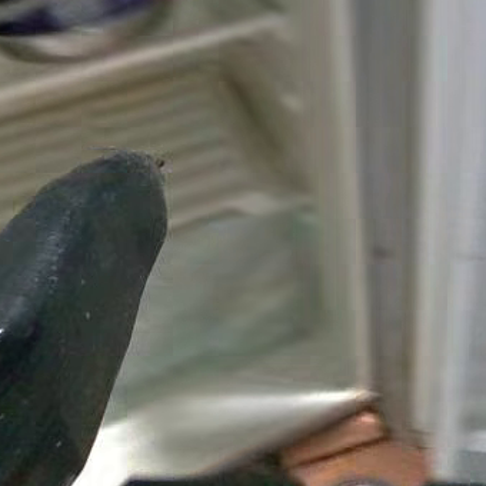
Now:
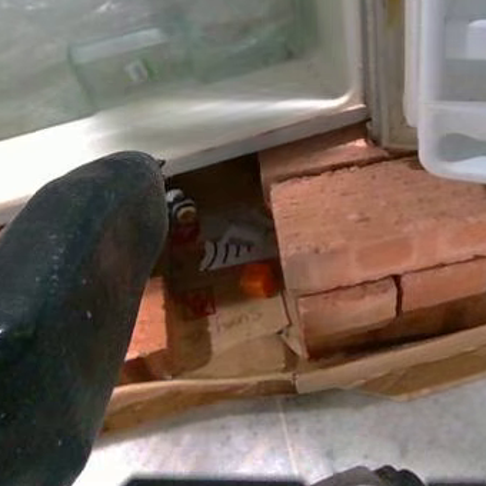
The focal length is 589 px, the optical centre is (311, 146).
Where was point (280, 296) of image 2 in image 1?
out of view
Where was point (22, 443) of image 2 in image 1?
on the gripper
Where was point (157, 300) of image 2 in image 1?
out of view
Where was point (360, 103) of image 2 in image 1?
[371, 393]
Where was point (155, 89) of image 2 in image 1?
[180, 383]
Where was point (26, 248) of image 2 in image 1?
on the gripper
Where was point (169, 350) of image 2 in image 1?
out of view
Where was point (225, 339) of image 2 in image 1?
out of view
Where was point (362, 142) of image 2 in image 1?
[372, 420]
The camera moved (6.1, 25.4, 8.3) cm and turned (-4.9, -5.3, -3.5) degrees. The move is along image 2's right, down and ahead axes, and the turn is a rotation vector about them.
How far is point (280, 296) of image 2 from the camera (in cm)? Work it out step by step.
Same point in image 1: out of view, so can't triangulate
Depth by eye: about 68.4 cm
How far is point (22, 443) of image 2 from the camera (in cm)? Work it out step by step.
Same point in image 1: it moves with the camera, so can't triangulate
Depth by eye: about 6.0 cm
